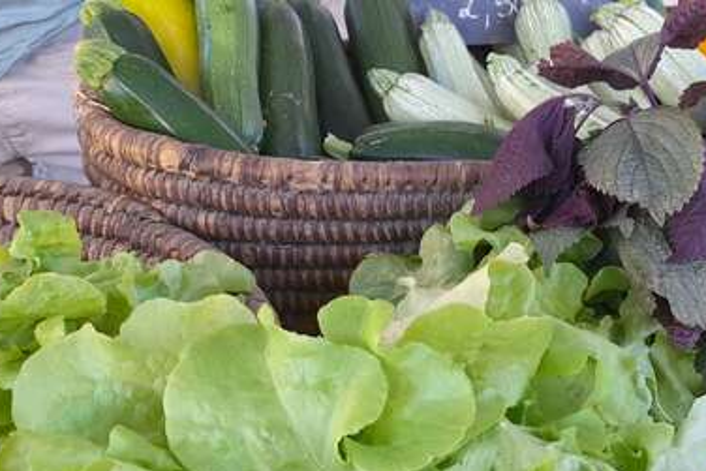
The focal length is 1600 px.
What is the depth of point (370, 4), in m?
1.235
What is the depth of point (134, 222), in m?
0.998
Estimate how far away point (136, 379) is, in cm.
69.7
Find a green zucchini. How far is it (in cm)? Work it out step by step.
Pixel: (151, 96)
Edge pixels: (76, 51), (252, 151)
Size in pixels = √((252 − 76)² + (151 − 51)²) = 202 px
Actual size ≈ 13.4 cm
Distance = focal length × actual size / size in pixels = 1600 × 13.4 / 202 = 106.1 cm
